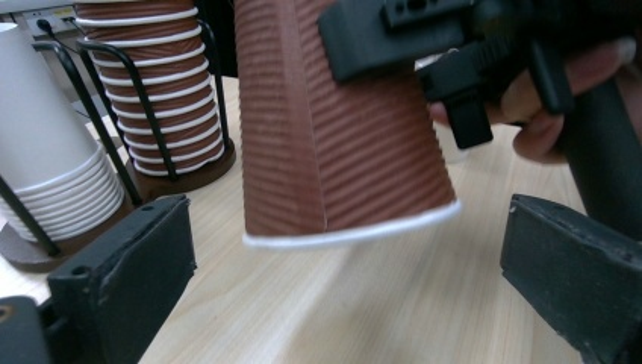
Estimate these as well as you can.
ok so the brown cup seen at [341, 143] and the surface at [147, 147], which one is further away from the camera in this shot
surface at [147, 147]
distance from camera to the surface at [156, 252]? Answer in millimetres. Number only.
87
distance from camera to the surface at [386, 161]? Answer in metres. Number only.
0.09
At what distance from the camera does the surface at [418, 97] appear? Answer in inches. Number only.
4
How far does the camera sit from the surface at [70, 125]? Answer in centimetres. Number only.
22
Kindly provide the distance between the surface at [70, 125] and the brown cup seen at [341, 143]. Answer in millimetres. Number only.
224
